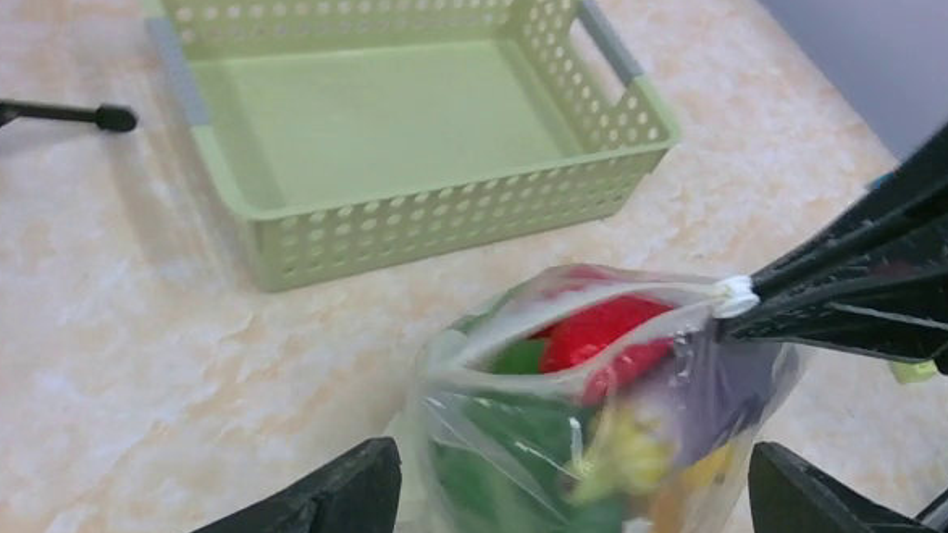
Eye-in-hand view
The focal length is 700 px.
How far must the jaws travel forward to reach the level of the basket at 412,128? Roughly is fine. About 38 centimetres.
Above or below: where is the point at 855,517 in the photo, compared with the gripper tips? Below.
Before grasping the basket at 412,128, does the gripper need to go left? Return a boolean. True
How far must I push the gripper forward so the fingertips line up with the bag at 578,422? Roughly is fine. About 4 centimetres.
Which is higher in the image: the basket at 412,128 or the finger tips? The basket at 412,128.
